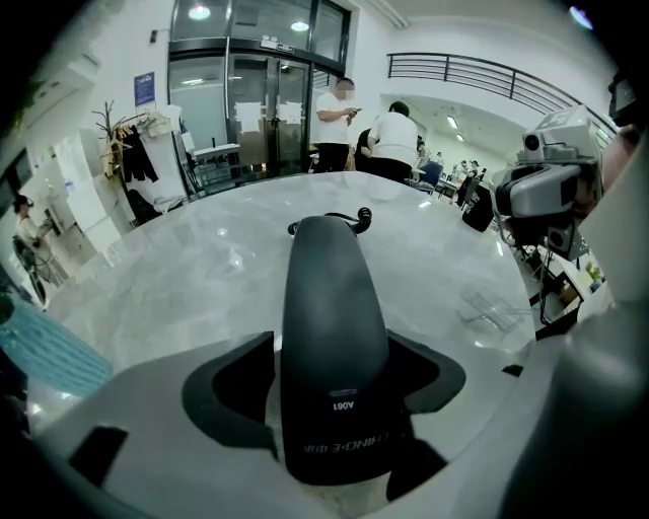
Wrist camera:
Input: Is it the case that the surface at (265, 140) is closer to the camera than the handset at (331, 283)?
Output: No.
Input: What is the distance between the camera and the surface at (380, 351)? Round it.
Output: Seen from the camera, the surface at (380, 351) lies at a depth of 8 centimeters.
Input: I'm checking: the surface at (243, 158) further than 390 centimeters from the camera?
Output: No.
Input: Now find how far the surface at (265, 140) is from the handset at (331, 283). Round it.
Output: A straight line from the handset at (331, 283) to the surface at (265, 140) would be 320 centimeters long.
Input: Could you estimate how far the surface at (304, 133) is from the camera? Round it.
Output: From the viewpoint of this photo, the surface at (304, 133) is 245 centimeters away.
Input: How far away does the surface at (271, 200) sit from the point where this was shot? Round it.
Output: In camera coordinates, the surface at (271, 200) has a depth of 31 centimeters.
